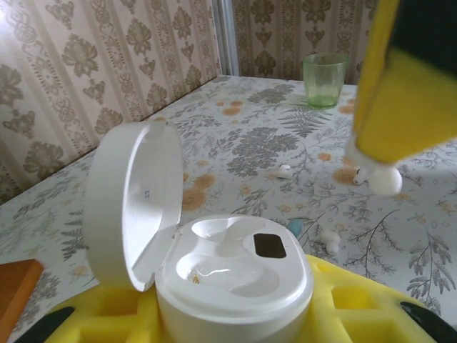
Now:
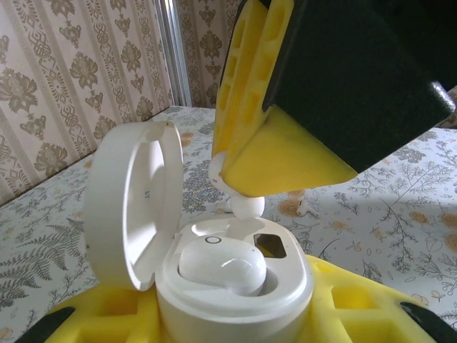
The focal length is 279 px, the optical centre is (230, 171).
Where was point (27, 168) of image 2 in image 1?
[89, 131]
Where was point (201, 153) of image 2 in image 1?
[251, 121]
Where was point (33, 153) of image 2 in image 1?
[94, 117]
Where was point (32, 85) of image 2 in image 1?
[93, 51]
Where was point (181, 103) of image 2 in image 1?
[228, 73]
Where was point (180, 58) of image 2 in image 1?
[229, 25]
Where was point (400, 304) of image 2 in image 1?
on the gripper
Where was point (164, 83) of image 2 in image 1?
[213, 52]
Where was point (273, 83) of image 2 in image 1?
moved
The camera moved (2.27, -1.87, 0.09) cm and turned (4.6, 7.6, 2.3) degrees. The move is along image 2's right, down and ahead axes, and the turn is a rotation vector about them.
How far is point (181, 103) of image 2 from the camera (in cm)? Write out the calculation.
Match in image 1: (228, 73)
Lens distortion: small
With the camera's turn undone = (228, 73) rotated by (-4.6, -7.6, -2.3) degrees = (188, 98)
Shift in x = 188 - 181 = 7 px, too small to triangulate
Depth by eye ~ 85.5 cm
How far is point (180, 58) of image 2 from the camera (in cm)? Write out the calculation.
Match in image 1: (229, 25)
Lens distortion: small
With the camera's turn undone = (229, 25) rotated by (-4.6, -7.6, -2.3) degrees = (187, 52)
Shift in x = 187 - 180 = 7 px, too small to triangulate
Depth by eye ~ 79.4 cm
